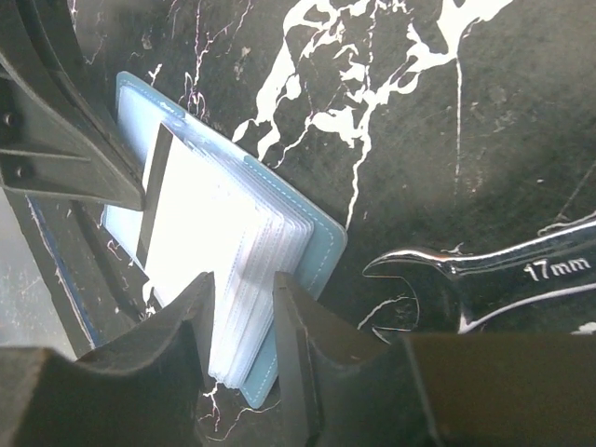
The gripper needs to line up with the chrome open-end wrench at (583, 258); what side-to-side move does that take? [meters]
right: 0.088 m

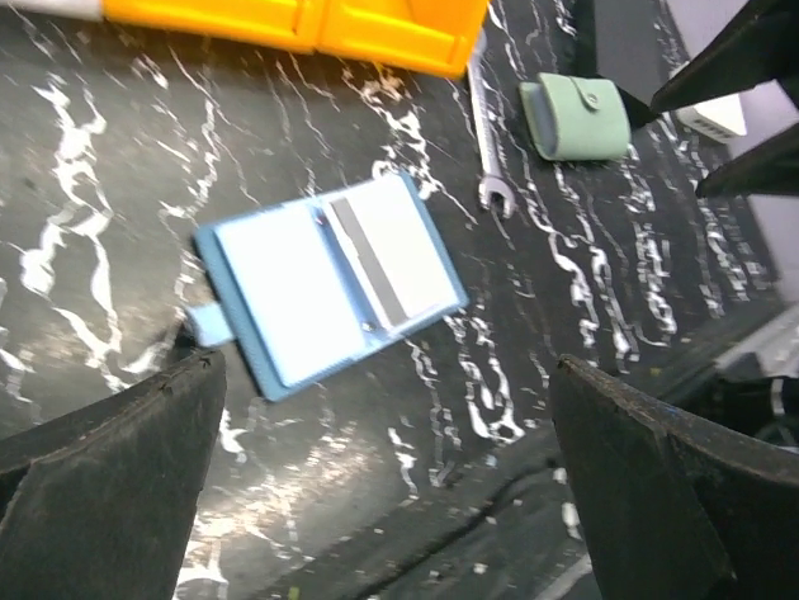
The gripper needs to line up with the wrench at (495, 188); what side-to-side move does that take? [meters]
right: 0.082 m

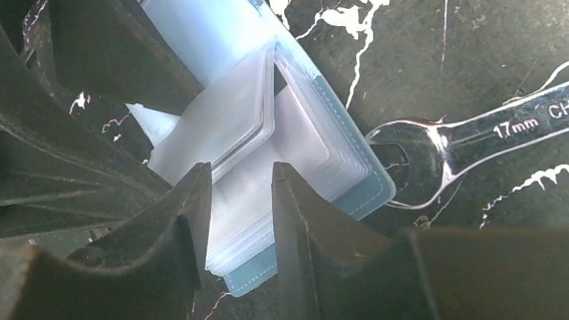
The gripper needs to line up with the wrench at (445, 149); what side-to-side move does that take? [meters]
right: 0.081 m

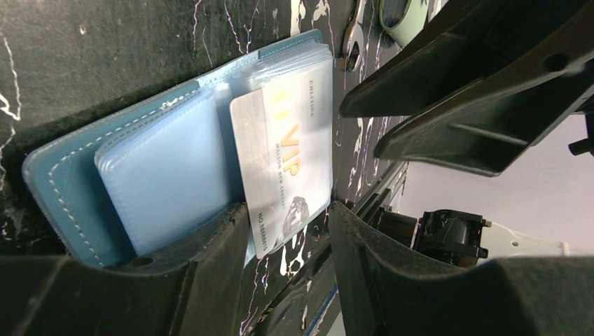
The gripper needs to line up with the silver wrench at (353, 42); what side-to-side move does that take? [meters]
right: 0.049 m

